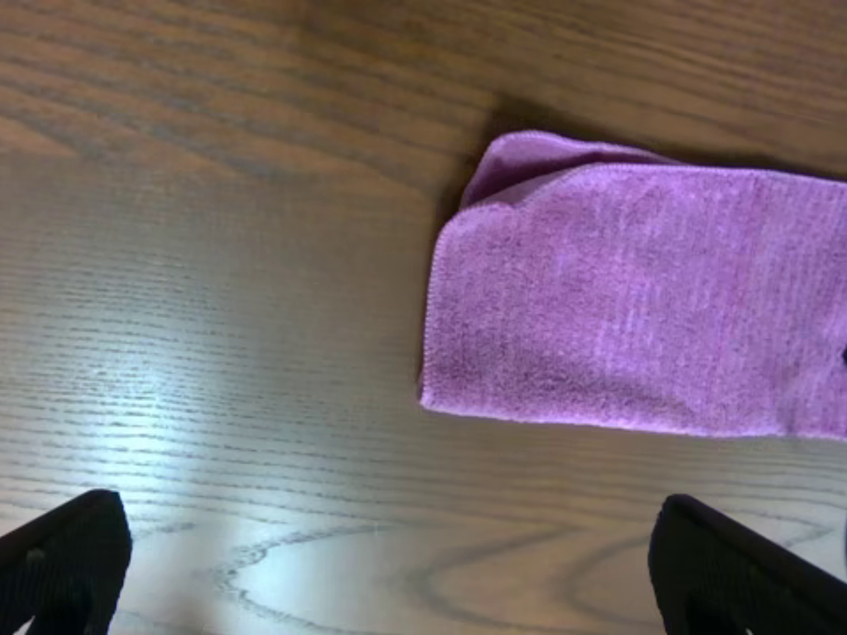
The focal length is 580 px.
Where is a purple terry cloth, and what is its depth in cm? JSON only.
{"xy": [659, 290], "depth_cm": 31.2}
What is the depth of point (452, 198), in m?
0.28
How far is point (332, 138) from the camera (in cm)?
26.8
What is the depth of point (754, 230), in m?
0.31
